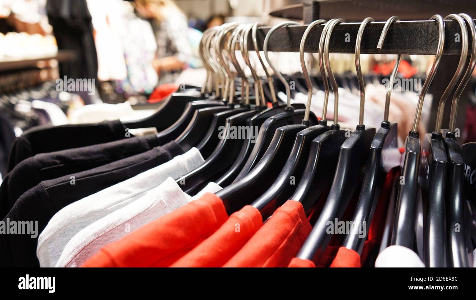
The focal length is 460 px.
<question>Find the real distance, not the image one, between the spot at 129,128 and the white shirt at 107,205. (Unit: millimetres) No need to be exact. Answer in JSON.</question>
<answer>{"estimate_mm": 245}</answer>
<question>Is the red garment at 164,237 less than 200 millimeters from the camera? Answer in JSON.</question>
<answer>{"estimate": false}</answer>
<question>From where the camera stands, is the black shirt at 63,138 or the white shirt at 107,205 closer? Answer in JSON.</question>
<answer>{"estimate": "white shirt"}</answer>
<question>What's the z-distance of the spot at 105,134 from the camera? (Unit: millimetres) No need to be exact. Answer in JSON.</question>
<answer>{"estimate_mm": 710}</answer>
